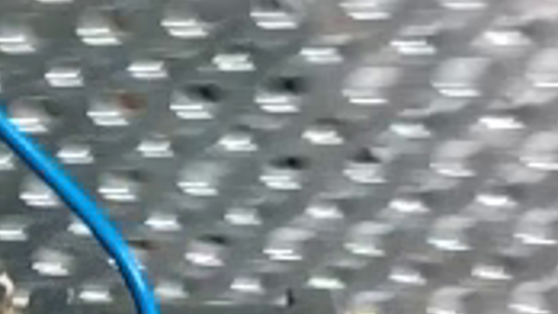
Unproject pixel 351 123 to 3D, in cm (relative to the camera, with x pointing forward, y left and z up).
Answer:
(23.2, -1.7, 0.8)

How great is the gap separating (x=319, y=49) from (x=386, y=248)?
5.4cm

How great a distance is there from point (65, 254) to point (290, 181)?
6.1 centimetres

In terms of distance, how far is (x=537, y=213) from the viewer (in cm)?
24.1

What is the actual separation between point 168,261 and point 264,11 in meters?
0.069

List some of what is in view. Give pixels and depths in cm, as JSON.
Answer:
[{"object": "perforated metal desk", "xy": [524, 52], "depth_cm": 22.6}]

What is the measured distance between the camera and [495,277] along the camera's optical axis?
0.249 m

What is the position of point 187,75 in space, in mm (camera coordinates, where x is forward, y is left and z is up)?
(226, 21, 19)

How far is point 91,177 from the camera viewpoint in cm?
23.6

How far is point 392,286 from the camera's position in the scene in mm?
249

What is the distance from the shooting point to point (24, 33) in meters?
0.222

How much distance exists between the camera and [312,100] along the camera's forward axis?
229 mm

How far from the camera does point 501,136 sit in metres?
0.233

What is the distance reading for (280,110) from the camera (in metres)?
0.230

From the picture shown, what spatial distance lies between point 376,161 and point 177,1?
0.061 metres
